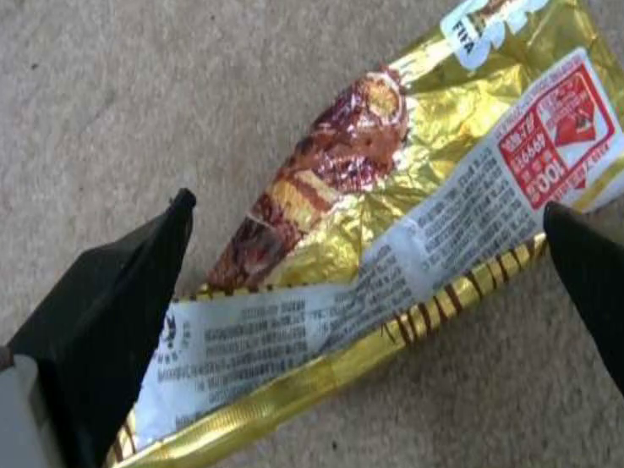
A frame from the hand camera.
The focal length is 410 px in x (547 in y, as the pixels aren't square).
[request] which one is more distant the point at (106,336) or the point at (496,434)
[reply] The point at (496,434)
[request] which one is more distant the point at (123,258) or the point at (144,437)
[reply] The point at (144,437)
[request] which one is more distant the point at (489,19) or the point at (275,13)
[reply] The point at (275,13)
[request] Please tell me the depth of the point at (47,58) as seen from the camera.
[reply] 19.2 cm
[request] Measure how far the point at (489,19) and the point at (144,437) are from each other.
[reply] 13.5 cm
